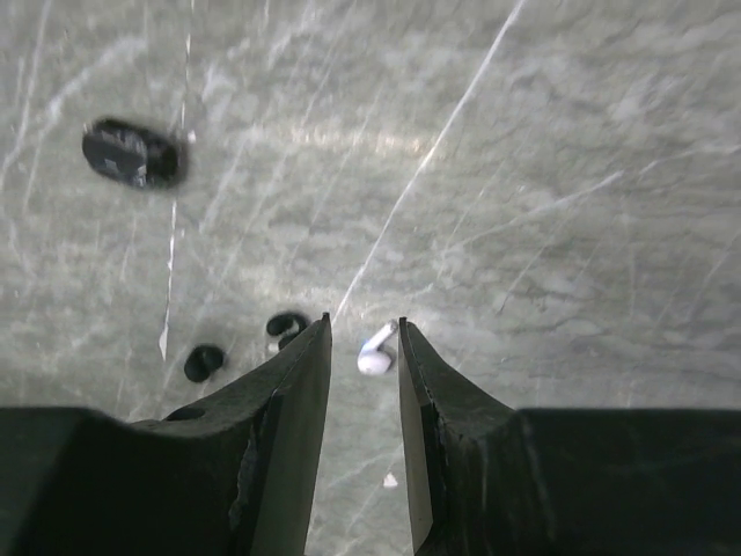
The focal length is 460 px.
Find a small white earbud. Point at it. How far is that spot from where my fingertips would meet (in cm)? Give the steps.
Where the fingertips would meet: pixel (362, 332), depth ≈ 14.9 cm
Small white earbud: pixel (374, 361), depth ≈ 25.2 cm
Ahead = object depth − fingertip depth = 25.2 − 14.9 = 10.3 cm
Right of the fingertips ≈ 0.3 cm
Down from the fingertips ≈ 2.9 cm
Total distance = √(ahead² + right² + down²) = √(10.3² + 0.3² + 2.9²) = 10.7 cm
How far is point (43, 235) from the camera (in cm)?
33.9
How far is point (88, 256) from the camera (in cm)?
32.7
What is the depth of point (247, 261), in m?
0.284
